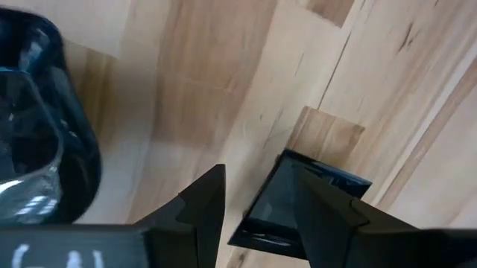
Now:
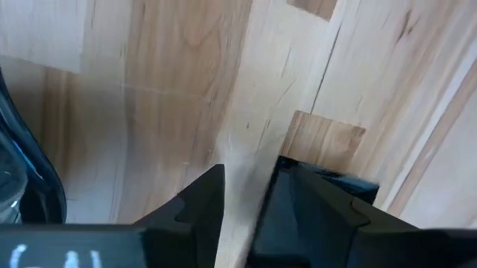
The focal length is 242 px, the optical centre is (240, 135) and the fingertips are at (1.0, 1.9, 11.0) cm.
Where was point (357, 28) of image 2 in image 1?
[364, 37]
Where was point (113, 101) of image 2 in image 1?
[145, 85]
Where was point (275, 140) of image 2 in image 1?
[284, 131]
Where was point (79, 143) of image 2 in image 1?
[110, 121]
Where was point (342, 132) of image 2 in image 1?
[344, 129]
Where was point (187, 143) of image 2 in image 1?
[206, 128]
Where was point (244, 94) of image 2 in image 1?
[260, 88]
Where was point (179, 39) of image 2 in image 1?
[209, 34]
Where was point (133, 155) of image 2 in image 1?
[157, 136]
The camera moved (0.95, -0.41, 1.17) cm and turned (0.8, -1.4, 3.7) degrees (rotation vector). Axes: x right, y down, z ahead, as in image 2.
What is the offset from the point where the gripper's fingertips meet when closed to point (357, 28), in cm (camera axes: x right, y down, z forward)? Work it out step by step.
Match in image 1: (364, 37)
Lens distortion: small
With the camera's turn undone = (364, 37) rotated by (-0.8, 1.4, -3.7) degrees = (364, 32)
Disparity in x = 364 - 357 = 7 px, too small to triangulate
Depth by eye ≈ 10.5 cm
Right of the camera = (x - centre x) * depth / focal length = (357 - 240) * 10.5 / 242 = 5.1 cm
Down from the camera = (y - centre y) * depth / focal length = (28 - 135) * 10.5 / 242 = -4.6 cm
From the fingertips = (right, down, depth) - fingertips = (5.1, -4.6, 10.5) - (1.0, 1.9, 11.0) = (4.1, -6.5, -0.5) cm
Between the fingers? no
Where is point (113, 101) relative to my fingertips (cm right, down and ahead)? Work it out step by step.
Match in image 1: (145, 85)
Lens distortion: small
With the camera's turn undone = (145, 85) rotated by (-0.8, 1.4, -3.7) degrees = (149, 95)
Disparity in x = 149 - 113 = 36 px
Pixels from centre = 149 - 240 = -91 px
Depth = (focal length * move right - pixels from centre * move ahead) / disparity = (242 * 0.95 - (-91) * 1.17) / 36 = (229.9 - (-106.47)) / 36 = 336.37 / 36 = 9.3 cm
Right of the camera = (x - centre x) * depth / focal length = (113 - 240) * 9.3 / 242 = -4.9 cm
Down from the camera = (y - centre y) * depth / focal length = (101 - 135) * 9.3 / 242 = -1.3 cm
From the fingertips = (right, down, depth) - fingertips = (-4.9, -1.3, 9.3) - (1.0, 1.9, 11.0) = (-5.9, -3.2, -1.7) cm
Between the fingers? no
